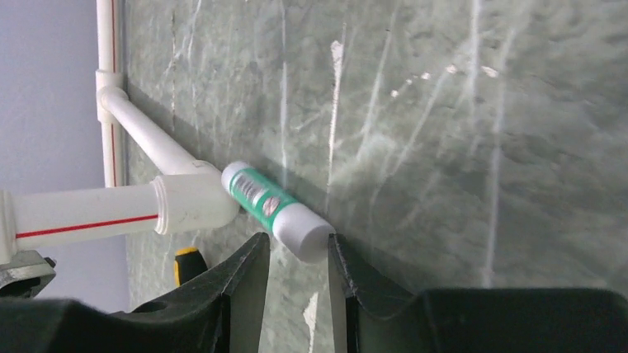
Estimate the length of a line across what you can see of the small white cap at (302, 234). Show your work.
True span: about 2.0 cm
Opposite edges: (291, 251), (317, 214)
Span in the image = sqrt((317 - 291)^2 + (251 - 214)^2) = 45 px
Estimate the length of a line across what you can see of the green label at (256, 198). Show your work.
True span: about 2.0 cm
Opposite edges: (247, 210), (271, 181)
Span in the image = sqrt((271 - 247)^2 + (210 - 181)^2) = 38 px
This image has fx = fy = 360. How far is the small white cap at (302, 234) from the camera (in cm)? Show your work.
Distance from the camera = focal length * true span / span in the image = 360 * 2.0 / 45 = 16.0 cm
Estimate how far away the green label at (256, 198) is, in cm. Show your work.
Distance from the camera = focal length * true span / span in the image = 360 * 2.0 / 38 = 18.9 cm
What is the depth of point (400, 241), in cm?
12.8
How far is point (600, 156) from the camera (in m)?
0.08
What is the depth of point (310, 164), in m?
0.17
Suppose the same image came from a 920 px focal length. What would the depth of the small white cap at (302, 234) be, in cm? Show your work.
Distance from the camera = focal length * true span / span in the image = 920 * 2.0 / 45 = 40.9 cm
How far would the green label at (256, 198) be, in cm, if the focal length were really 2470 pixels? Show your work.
Distance from the camera = focal length * true span / span in the image = 2470 * 2.0 / 38 = 130.0 cm
